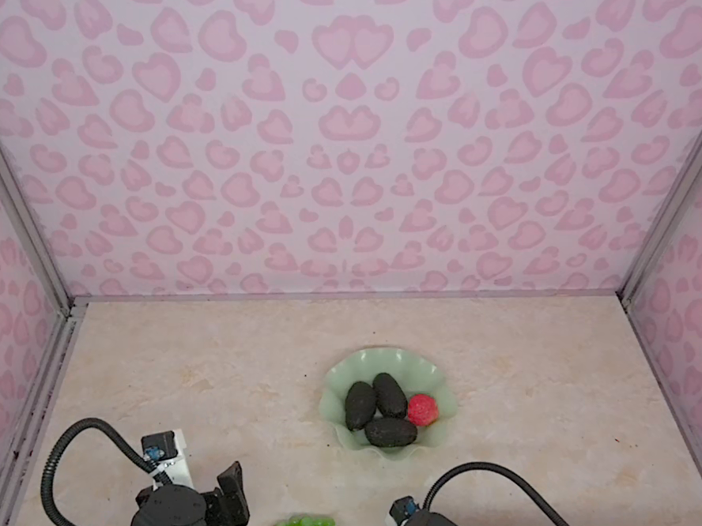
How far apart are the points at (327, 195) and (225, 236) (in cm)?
21.9
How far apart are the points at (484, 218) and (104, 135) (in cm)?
69.8
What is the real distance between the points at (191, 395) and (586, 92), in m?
0.839
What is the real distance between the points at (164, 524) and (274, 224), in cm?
70.9
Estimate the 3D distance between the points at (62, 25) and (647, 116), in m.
0.922
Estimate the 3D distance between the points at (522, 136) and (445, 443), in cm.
53.5
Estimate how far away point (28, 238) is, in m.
1.119
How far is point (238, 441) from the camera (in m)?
1.021
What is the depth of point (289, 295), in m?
1.250
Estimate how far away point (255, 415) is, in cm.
105.5
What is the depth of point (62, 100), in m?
0.947
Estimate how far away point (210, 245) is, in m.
1.166
